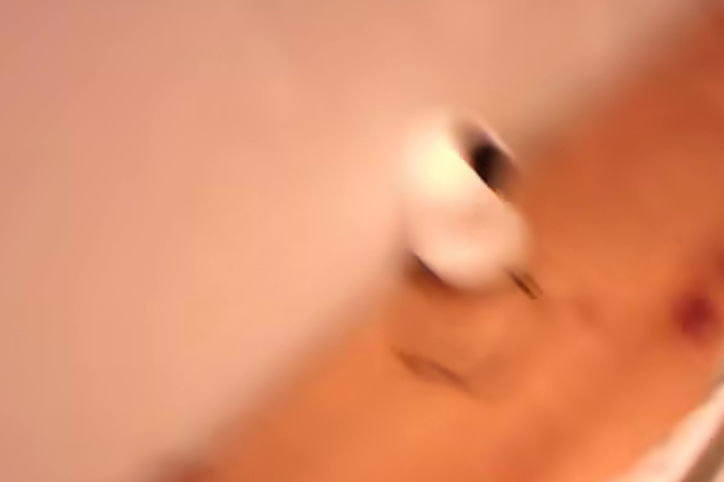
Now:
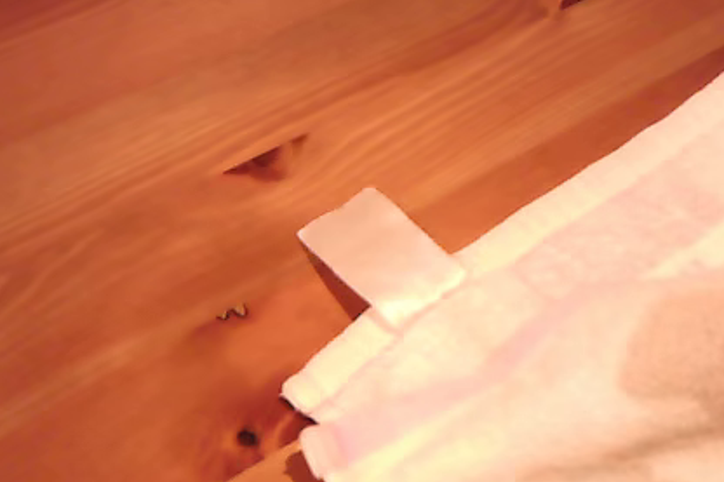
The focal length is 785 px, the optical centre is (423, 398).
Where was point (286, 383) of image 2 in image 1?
out of view
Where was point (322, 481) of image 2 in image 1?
out of view
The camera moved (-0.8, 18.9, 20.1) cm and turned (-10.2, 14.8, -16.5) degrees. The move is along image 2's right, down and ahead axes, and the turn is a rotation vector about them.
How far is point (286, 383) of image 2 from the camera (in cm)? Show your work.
In image 1: out of view, so can't triangulate
Depth ≈ 21.8 cm
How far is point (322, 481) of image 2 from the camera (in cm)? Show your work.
In image 1: out of view, so can't triangulate
Depth ≈ 20.8 cm
